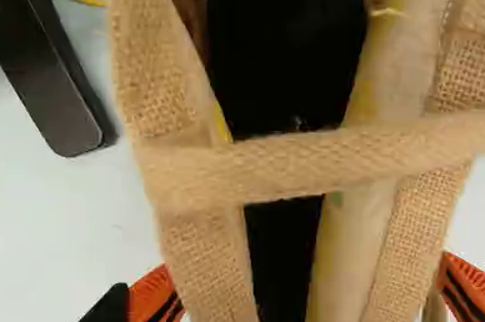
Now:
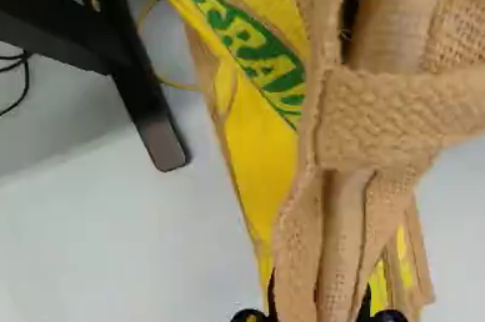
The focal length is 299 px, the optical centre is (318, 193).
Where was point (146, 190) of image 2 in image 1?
[46, 187]
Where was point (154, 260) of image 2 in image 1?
[70, 296]
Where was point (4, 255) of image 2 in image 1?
out of view
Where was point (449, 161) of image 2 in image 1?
out of view
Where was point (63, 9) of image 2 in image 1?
out of view
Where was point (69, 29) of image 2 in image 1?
out of view
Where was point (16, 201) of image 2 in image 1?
out of view
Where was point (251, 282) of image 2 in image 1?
out of view
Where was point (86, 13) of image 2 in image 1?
out of view
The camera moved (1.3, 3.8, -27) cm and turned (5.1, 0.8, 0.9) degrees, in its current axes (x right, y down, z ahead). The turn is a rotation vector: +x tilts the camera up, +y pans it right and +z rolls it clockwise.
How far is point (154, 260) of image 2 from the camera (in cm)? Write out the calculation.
Same point in image 1: (70, 296)
Lens distortion: small
Corrected for the turn = (70, 296) rotated by (-5.1, -0.8, -0.9) degrees = (55, 332)
Disparity in x = 55 - 154 = -99 px
Pixels from centre = 55 - 318 = -263 px
Depth = (focal length × move right - pixels from centre × move ahead) / disparity = (299 × 1.3 - (-263) × (-27)) / (-99) = (388.7 - 7101) / (-99) = -6712.3 / (-99) = 67.8 cm
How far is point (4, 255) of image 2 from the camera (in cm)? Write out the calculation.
Same point in image 1: out of view, so can't triangulate
Estimated depth ≈ 64.5 cm
